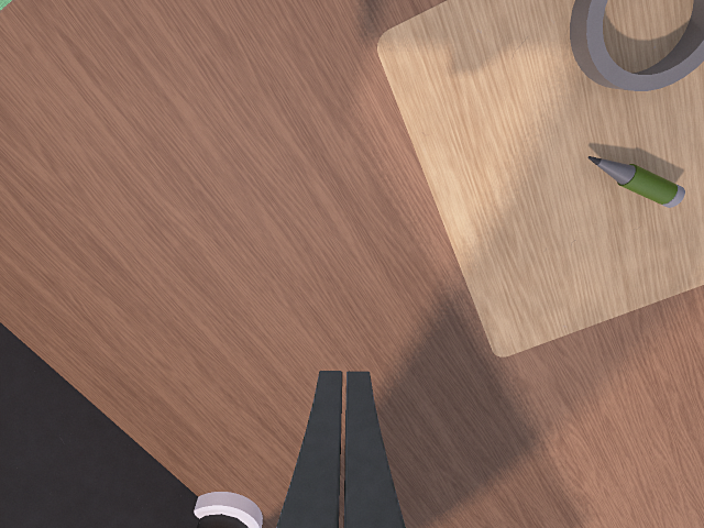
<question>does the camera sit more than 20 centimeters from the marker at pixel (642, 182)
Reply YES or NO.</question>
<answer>YES.</answer>
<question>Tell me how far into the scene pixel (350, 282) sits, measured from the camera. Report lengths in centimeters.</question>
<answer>40.0 centimeters.</answer>
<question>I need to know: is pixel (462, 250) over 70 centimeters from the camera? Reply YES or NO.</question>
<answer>NO.</answer>
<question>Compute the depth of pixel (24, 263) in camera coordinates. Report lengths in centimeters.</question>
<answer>38.3 centimeters.</answer>
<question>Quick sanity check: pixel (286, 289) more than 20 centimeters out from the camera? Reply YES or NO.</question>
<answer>YES.</answer>
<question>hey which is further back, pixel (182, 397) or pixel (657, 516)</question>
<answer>Pixel (657, 516).</answer>
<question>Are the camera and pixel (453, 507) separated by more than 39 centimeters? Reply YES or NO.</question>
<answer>YES.</answer>
